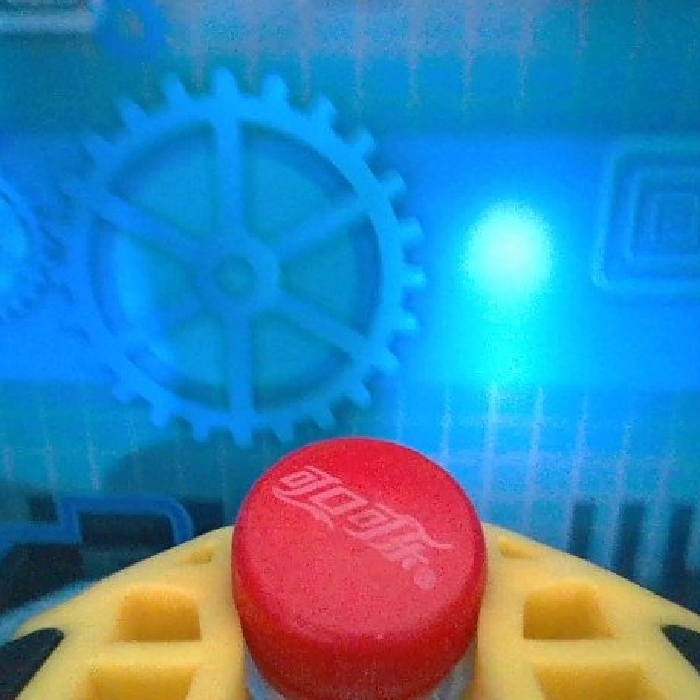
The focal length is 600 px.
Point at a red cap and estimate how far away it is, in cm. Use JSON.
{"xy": [358, 550], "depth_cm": 7.7}
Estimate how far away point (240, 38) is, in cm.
40.8
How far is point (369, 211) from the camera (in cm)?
44.3
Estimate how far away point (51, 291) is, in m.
0.47
